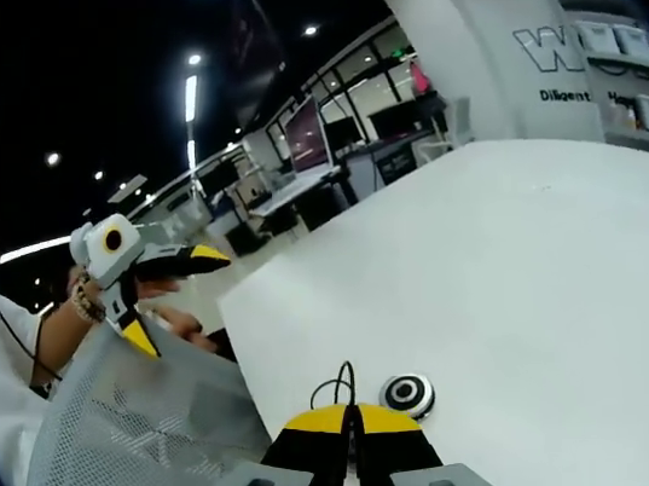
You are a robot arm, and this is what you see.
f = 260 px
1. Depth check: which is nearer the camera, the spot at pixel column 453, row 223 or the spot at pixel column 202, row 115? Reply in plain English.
The spot at pixel column 453, row 223.
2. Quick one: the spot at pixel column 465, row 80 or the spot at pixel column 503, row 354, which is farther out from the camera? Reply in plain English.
Looks like the spot at pixel column 465, row 80.
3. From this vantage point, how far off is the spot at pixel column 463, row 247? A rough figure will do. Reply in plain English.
The depth is 325 mm.
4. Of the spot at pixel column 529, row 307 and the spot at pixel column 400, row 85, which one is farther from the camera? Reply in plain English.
I'd go with the spot at pixel column 400, row 85.
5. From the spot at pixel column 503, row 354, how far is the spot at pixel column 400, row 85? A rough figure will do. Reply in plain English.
Straight line: 3741 mm.
